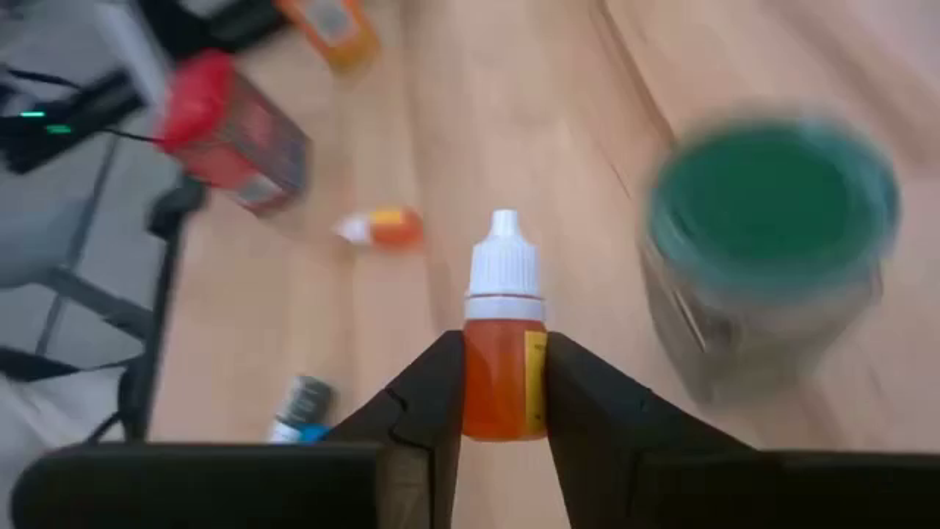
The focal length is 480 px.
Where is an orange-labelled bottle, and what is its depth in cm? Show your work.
Pixel: (504, 306)
Edges: (504, 210), (504, 440)
Size in the image = 440 - 210 = 230 px
Actual size ~ 5.1 cm
Depth = focal length * actual size / size in the image = 480 * 5.1 / 230 = 10.6 cm
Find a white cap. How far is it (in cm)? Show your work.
Pixel: (504, 271)
Edges: (473, 253), (536, 254)
Size in the image = sqrt((536 - 473)**2 + (254 - 253)**2) = 63 px
Actual size ~ 1.4 cm
Depth = focal length * actual size / size in the image = 480 * 1.4 / 63 = 10.7 cm
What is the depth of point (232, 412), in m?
0.266
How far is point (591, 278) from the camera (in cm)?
21.7
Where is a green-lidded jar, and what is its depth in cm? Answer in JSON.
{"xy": [771, 213], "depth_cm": 9.4}
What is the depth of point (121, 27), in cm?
38.2
